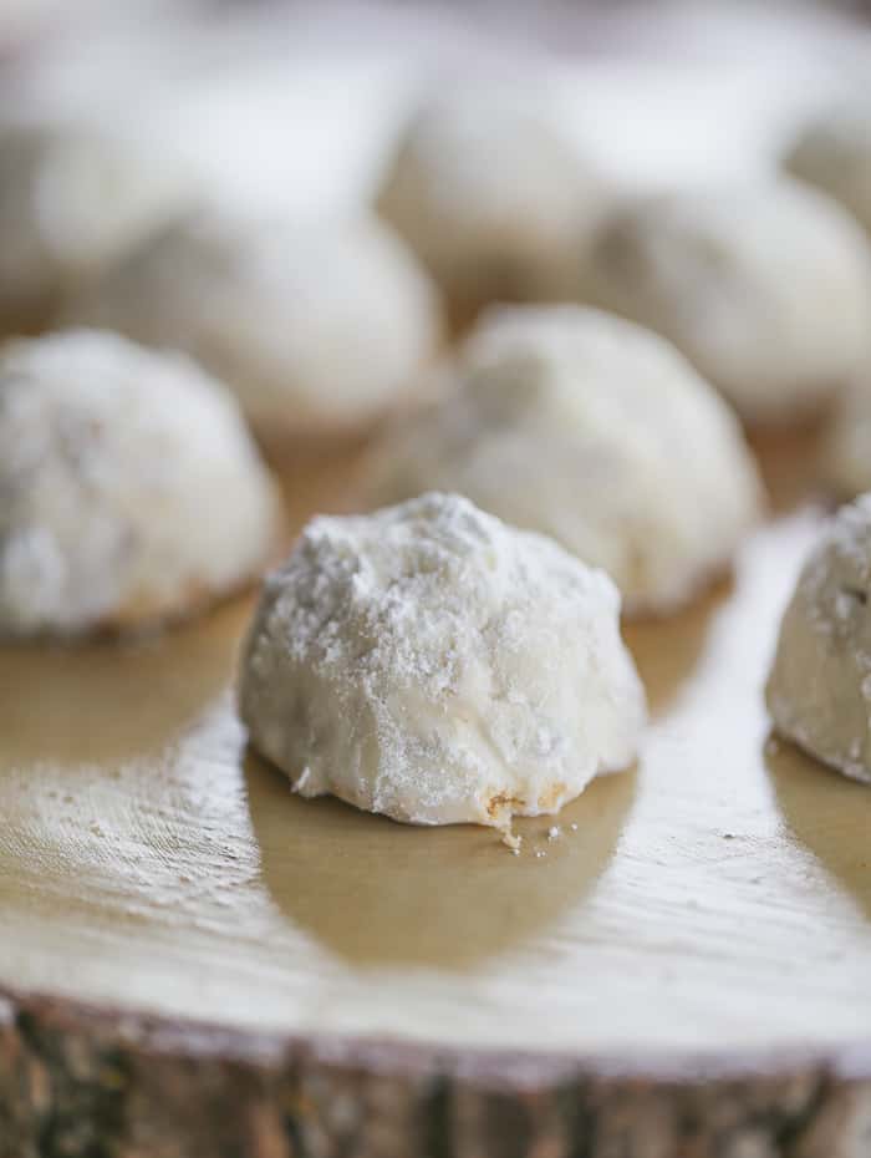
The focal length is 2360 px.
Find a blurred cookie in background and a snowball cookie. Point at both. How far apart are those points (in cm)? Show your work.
Blurred cookie in background: pixel (585, 447), depth ~ 25.0 cm
Snowball cookie: pixel (438, 666), depth ~ 20.5 cm
Difference across the image ~ 2.7 cm
Depth difference = 25.0 - 20.5 = 4.5 cm
Straight-line distance = sqrt(difference across the image**2 + depth difference**2) = sqrt(2.7**2 + 4.5**2) = 5.2 cm
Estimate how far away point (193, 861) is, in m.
0.203
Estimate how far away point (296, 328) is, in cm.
29.4
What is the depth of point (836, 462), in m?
0.276
